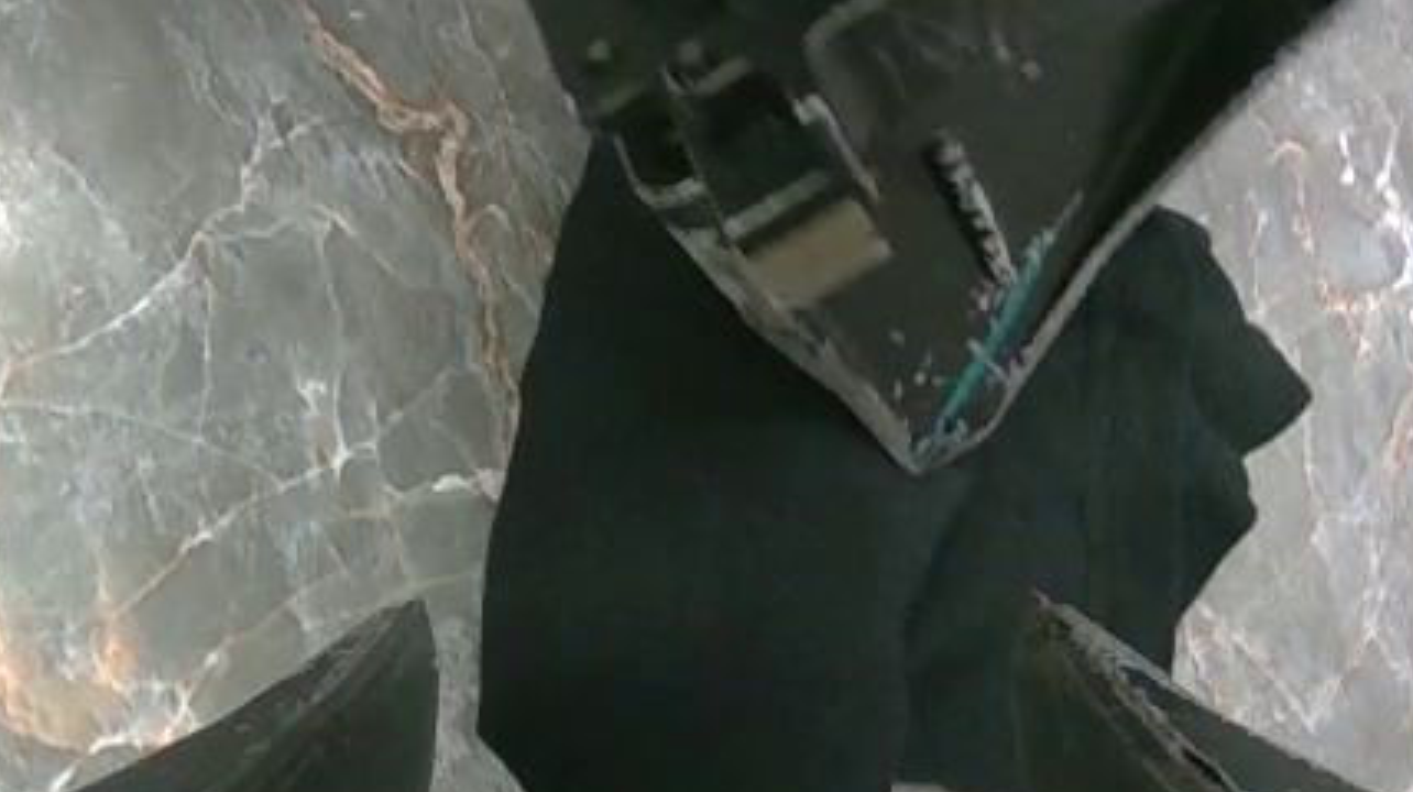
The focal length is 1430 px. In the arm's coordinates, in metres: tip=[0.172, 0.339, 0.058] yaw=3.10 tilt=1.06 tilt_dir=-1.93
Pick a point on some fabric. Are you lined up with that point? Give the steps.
Fabric: pixel (751, 592)
Going straight down, the gripper lands at: (602, 629)
Gap right in the picture ≈ 0.018 m
Gap up in the picture ≈ 0.005 m
Picture right, in the arm's axes = (cos(yaw), sin(yaw)) = (cos(3.10), sin(3.10)) = (-0.999, 0.042)
Picture up, in the arm's axes = (-sin(yaw), cos(yaw)) = (-0.042, -0.999)
Move = gap right × picture right + gap up × picture up = 0.018 × (-0.999, 0.042) + 0.005 × (-0.042, -0.999) = (-0.018, -0.004) m
Goal = tip + move = (0.172, 0.339) + (-0.018, -0.004) = (0.154, 0.335) m
Distance to move = √((-0.018)² + (-0.004)²) = 0.018 m
Lined up (within 0.02 m)? 0.018 < 0.02, so yes
